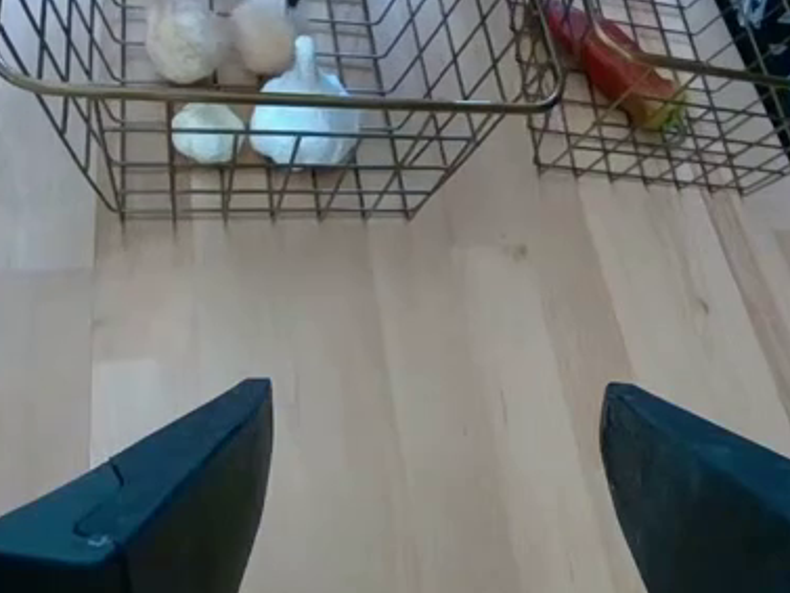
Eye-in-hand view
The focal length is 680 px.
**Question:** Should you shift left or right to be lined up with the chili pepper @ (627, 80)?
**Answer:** right

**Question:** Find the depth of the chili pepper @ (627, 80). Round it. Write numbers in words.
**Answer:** forty-three centimetres

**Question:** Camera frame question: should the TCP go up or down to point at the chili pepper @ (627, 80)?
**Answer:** up

